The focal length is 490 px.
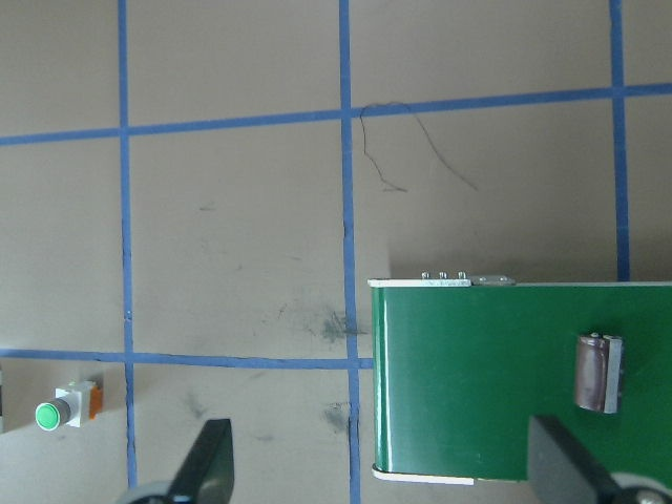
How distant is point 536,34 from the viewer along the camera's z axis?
436mm

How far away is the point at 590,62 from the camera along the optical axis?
0.428m

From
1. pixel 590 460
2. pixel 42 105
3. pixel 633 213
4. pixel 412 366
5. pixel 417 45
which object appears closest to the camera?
pixel 590 460

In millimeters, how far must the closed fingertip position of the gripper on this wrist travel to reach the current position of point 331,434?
335

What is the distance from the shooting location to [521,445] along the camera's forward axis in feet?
1.244

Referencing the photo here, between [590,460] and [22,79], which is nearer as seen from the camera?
[590,460]

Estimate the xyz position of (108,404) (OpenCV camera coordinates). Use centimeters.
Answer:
(-24.9, 16.5, 52.1)

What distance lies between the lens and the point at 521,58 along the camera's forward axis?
43.9 cm

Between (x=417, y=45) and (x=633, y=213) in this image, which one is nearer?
(x=633, y=213)

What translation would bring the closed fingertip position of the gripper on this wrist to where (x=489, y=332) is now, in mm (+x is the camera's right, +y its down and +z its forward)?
(106, 6, 222)

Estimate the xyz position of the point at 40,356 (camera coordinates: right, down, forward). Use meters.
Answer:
(-0.333, 0.117, 0.537)

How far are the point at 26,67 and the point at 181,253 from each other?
279mm

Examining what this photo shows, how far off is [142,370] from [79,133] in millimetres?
264

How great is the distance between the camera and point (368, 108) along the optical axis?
466mm

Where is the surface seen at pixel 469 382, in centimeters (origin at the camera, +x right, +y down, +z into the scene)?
(10.3, 10.5, 38.6)

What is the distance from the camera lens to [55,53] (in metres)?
0.531

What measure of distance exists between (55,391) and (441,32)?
1.805 ft

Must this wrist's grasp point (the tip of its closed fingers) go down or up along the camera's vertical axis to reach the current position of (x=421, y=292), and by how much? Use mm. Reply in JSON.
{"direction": "up", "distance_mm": 25}

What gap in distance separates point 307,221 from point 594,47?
0.302m

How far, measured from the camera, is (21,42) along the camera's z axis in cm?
53.9

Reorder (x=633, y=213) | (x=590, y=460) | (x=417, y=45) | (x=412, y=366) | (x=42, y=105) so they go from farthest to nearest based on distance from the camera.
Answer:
(x=42, y=105)
(x=417, y=45)
(x=633, y=213)
(x=412, y=366)
(x=590, y=460)

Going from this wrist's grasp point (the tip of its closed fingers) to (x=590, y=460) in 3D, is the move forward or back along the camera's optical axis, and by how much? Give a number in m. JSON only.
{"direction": "back", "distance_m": 0.043}

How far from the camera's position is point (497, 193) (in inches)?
17.46

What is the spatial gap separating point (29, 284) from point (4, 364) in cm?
9.8

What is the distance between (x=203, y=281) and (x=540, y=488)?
1.359 feet

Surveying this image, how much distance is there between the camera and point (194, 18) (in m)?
0.499

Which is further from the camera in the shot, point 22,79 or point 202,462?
point 22,79
